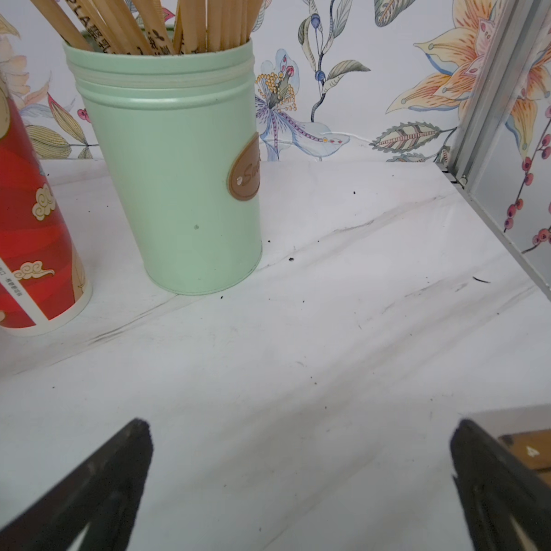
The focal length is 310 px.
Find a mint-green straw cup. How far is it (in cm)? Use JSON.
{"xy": [170, 108], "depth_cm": 16.1}
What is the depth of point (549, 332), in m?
0.238
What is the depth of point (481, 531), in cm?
8.2
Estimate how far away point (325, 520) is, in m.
0.151
